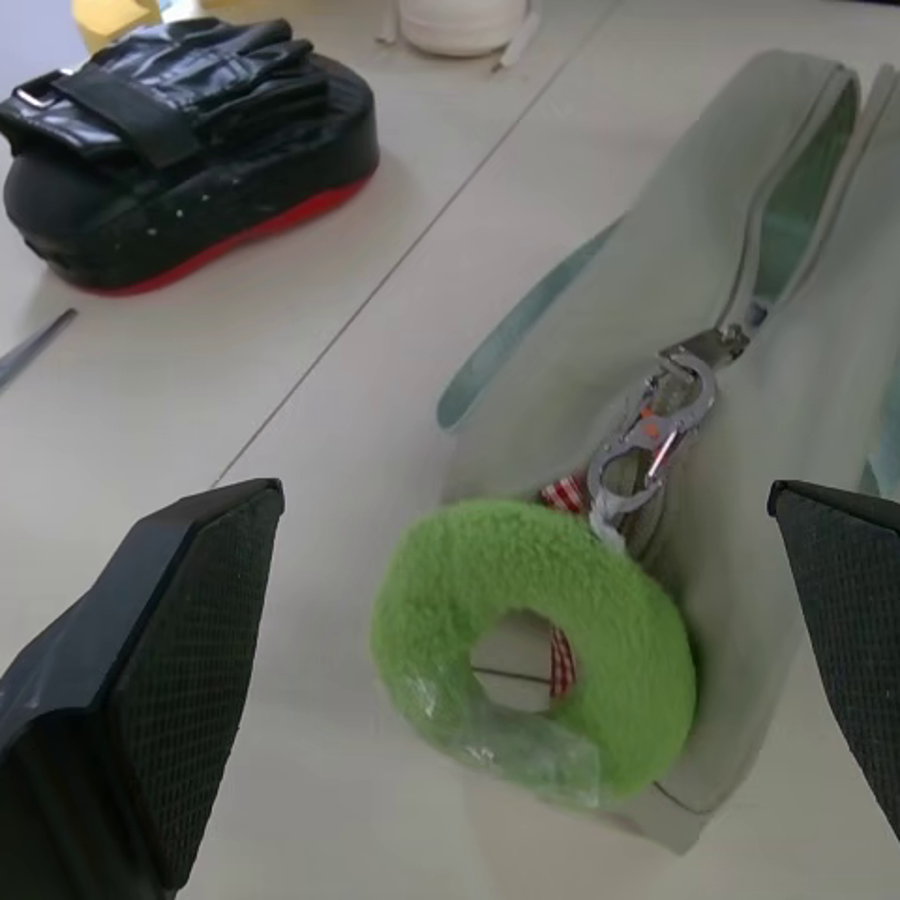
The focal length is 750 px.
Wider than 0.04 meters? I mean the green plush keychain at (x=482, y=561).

Yep

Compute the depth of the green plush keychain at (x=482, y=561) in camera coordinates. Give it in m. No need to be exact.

Roughly 0.14 meters

